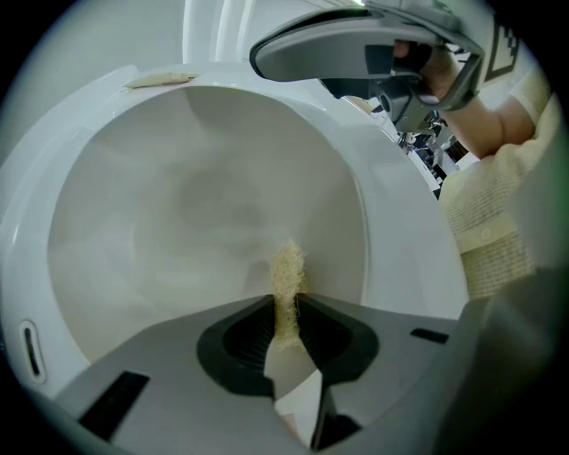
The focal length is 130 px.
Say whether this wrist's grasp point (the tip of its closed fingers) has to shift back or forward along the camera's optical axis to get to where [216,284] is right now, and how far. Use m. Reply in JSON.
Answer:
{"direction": "forward", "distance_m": 0.025}

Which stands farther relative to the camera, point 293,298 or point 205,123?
point 205,123

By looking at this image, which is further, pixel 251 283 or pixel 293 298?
pixel 251 283

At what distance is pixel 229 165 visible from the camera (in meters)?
0.155

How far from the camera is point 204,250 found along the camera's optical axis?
5.54 inches

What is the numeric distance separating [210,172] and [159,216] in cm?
8.4

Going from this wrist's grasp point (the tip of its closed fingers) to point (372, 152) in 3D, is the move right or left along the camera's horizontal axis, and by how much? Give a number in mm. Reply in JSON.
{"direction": "right", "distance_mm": 100}

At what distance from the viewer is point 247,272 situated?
147 millimetres

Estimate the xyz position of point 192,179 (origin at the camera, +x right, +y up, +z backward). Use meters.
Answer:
(-0.115, 0.061, -0.146)

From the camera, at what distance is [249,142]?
0.474 feet

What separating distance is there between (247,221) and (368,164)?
0.154 meters

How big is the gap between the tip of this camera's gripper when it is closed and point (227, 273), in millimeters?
78

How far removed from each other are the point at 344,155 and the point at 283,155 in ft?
0.227

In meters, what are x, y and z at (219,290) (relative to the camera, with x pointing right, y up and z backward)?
(-0.072, -0.069, -0.134)

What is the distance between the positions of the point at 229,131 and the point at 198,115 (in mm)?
46

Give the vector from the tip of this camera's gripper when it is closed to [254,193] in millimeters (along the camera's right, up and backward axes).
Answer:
(-45, 98, -54)

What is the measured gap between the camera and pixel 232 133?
137 millimetres

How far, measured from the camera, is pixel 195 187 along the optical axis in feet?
0.482

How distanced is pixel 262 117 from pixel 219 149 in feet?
0.217

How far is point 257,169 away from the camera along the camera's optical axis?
0.522 feet

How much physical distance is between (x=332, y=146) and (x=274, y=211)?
100 millimetres

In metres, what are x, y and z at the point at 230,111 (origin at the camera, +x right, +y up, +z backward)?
(-0.061, 0.134, -0.119)

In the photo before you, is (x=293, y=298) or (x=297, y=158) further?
(x=297, y=158)

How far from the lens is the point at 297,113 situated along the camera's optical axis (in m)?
0.120

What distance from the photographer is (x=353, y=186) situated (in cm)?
12.1
